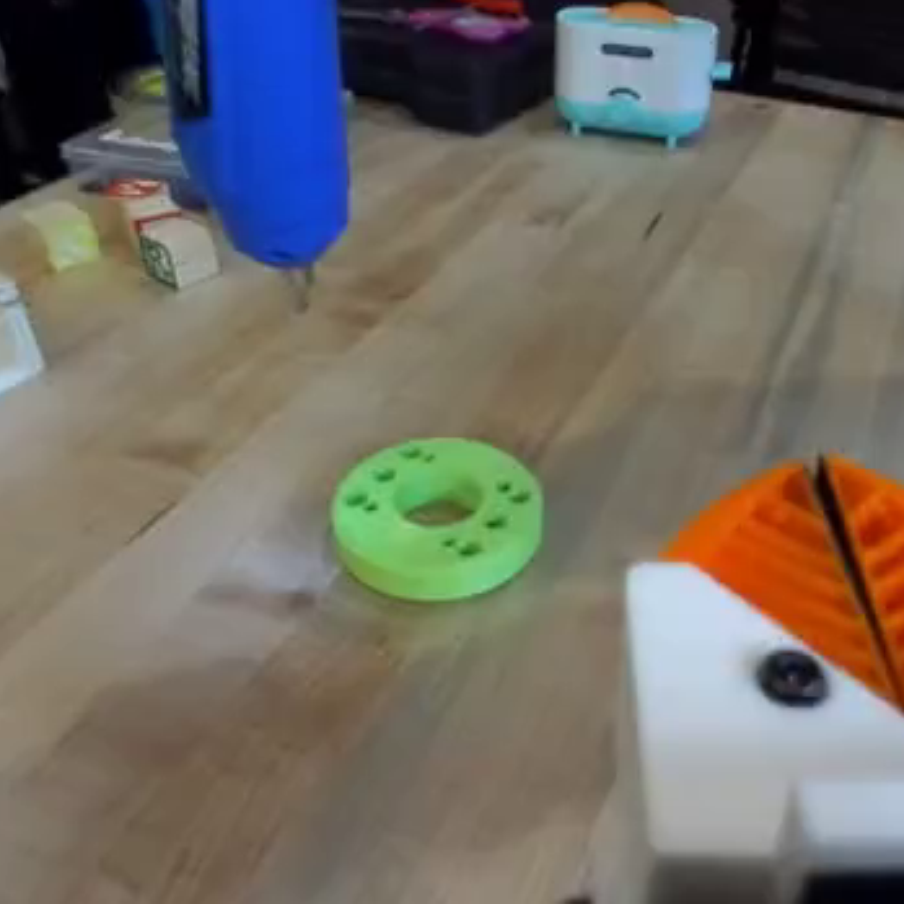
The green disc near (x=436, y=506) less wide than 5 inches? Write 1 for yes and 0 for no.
1
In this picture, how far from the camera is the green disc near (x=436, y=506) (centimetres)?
41.9 centimetres
